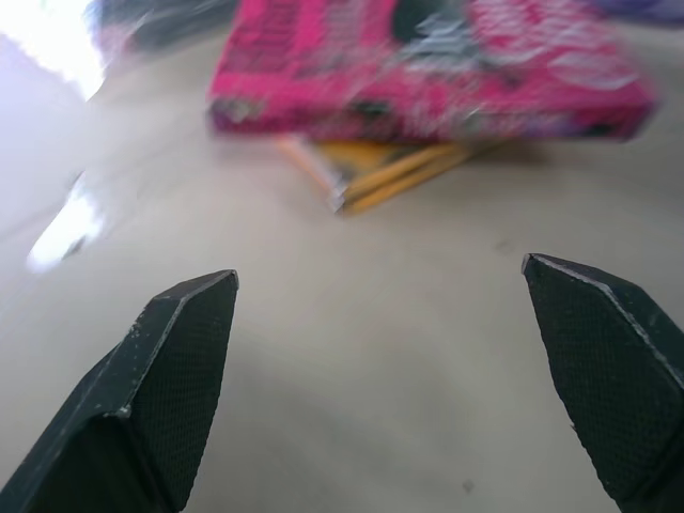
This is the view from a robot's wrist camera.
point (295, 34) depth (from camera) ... 10 inches
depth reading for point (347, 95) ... 8 inches
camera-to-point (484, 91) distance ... 8 inches
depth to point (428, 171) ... 9 inches
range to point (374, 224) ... 9 inches
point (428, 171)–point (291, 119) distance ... 3 inches
